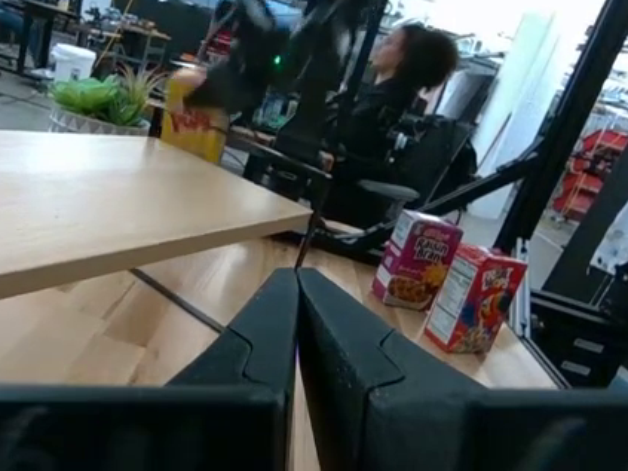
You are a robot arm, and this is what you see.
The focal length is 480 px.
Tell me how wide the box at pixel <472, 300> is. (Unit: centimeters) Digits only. 8.3
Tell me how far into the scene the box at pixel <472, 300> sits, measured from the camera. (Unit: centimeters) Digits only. 54.3
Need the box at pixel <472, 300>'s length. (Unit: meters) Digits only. 0.124
